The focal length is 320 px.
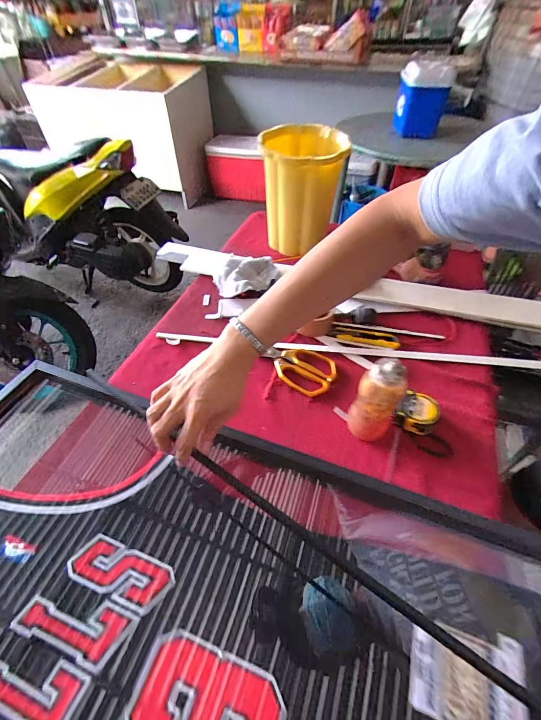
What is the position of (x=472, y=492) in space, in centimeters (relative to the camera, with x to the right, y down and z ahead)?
(30.0, 19.7, 47.1)

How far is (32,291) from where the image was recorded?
3.996ft

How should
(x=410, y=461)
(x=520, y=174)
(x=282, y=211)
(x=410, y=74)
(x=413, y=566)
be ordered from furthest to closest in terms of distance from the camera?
1. (x=410, y=74)
2. (x=282, y=211)
3. (x=413, y=566)
4. (x=410, y=461)
5. (x=520, y=174)

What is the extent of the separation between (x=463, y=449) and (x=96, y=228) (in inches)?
70.47

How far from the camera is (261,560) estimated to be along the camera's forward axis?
0.489m

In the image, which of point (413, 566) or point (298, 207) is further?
point (298, 207)

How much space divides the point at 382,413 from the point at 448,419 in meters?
0.185

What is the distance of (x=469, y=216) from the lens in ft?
0.858

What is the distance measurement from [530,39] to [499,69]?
1.263 feet

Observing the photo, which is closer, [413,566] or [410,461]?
[410,461]

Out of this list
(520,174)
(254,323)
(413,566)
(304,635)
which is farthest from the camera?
(413,566)

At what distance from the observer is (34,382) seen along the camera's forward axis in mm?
575

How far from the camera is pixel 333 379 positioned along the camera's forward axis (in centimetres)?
60.8

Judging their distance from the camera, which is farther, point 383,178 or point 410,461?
point 383,178

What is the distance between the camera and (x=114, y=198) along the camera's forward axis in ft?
4.564

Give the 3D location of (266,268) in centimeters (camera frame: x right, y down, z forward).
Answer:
(-1.0, -22.3, 77.4)

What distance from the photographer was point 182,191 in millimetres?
2535

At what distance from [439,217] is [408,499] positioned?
1.168 feet

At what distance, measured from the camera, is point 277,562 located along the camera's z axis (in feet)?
1.606

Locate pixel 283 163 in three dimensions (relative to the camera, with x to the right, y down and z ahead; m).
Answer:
(0.029, -0.420, 0.677)

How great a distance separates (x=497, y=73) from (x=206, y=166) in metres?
1.989

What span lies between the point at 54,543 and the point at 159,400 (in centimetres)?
28.0

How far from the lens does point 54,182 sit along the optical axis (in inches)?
57.99
